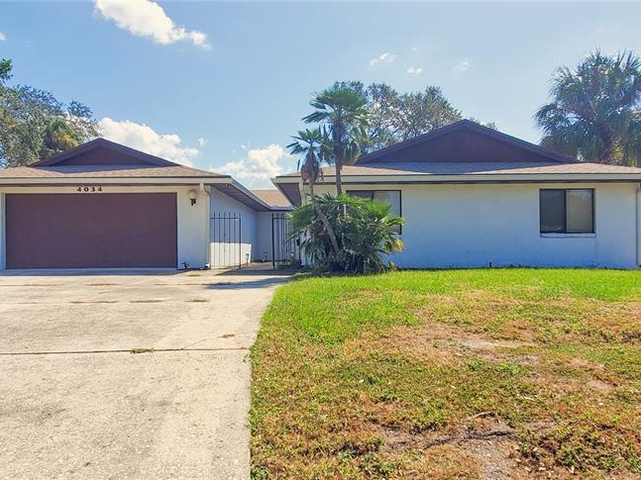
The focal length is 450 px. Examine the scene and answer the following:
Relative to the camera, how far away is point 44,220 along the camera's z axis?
43.5 feet

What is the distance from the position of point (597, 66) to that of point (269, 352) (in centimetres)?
2013

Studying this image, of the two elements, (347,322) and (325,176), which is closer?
(347,322)

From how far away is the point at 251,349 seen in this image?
4.13 m

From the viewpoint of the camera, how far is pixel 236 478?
7.46ft

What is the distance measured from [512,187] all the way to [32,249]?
529 inches

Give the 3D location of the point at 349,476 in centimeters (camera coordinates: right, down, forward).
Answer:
(15, 117, 224)

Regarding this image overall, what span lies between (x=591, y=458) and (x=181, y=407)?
2445 mm

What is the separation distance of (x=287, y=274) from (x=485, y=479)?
8.69 metres

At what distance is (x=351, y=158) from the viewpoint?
445 inches

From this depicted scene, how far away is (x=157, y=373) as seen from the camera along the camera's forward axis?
144 inches

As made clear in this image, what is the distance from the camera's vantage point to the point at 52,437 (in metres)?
2.70

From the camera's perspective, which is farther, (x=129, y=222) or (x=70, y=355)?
(x=129, y=222)

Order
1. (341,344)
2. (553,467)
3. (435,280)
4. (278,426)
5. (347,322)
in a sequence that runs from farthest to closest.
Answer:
(435,280) > (347,322) > (341,344) > (278,426) > (553,467)

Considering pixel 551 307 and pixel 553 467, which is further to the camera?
pixel 551 307

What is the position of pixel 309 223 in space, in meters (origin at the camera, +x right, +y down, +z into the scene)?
(-0.22, -0.38, 10.20)

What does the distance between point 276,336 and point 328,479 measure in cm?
225

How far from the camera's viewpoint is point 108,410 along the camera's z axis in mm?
3022

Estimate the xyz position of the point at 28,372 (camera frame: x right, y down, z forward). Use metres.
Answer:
(-2.33, 1.06, 3.73)

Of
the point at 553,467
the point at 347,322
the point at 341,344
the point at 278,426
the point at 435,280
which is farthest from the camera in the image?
the point at 435,280

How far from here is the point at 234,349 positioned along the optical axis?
165 inches

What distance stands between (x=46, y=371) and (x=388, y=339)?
2855 millimetres

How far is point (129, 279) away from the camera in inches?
389
